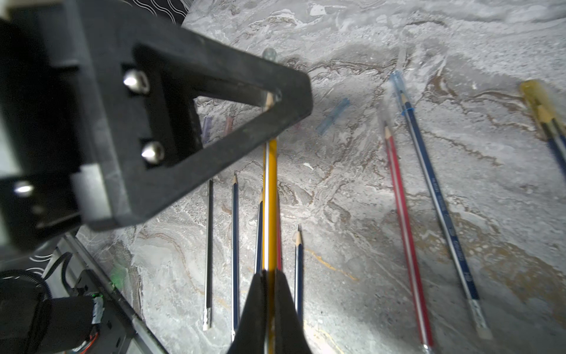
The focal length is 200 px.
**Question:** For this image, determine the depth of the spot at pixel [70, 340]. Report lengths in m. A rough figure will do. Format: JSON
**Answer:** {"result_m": 0.27}

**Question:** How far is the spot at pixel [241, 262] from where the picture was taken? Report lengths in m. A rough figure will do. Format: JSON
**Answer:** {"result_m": 0.23}

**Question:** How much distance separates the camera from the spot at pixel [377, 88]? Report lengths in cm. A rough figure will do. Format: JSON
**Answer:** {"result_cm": 22}

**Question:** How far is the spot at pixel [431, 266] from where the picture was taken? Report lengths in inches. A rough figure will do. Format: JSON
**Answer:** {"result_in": 6}

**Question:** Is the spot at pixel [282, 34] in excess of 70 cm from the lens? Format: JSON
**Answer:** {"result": false}

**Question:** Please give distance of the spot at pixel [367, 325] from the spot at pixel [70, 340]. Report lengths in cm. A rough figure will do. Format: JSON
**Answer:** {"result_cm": 38}

